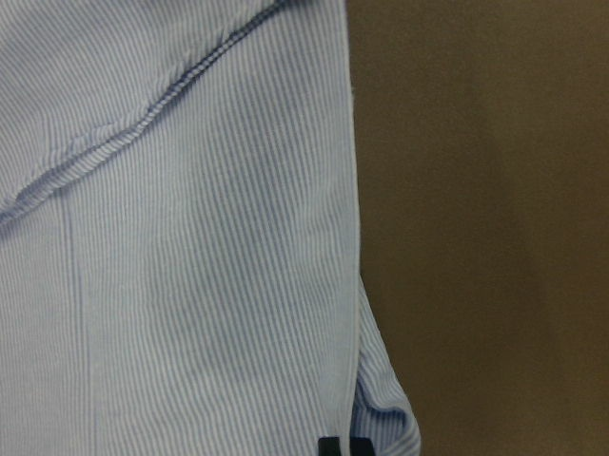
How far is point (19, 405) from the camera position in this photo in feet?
0.707

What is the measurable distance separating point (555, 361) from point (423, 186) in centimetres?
8.6

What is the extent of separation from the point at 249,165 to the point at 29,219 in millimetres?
115

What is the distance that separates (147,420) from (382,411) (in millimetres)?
100

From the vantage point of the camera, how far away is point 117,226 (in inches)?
7.65

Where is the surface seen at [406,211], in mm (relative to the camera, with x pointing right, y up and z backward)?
(41, 6, -180)

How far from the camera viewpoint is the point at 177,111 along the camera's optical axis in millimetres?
184

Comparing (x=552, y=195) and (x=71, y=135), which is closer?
(x=552, y=195)

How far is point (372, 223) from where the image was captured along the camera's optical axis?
18.3 centimetres

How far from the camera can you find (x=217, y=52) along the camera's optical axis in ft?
0.571

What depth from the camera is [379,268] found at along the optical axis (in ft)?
0.605

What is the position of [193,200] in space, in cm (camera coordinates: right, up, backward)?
(-4.5, 1.0, -17.7)

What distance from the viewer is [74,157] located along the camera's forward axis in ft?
0.632

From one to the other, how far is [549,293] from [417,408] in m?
0.072

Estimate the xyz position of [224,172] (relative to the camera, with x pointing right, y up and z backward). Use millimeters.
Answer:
(-32, 21, -174)

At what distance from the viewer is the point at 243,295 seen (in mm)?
177

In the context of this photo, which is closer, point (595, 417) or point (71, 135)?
point (595, 417)

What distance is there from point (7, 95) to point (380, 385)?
20.4 cm

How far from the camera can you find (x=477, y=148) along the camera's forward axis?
0.565ft

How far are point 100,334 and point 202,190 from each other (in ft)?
0.276
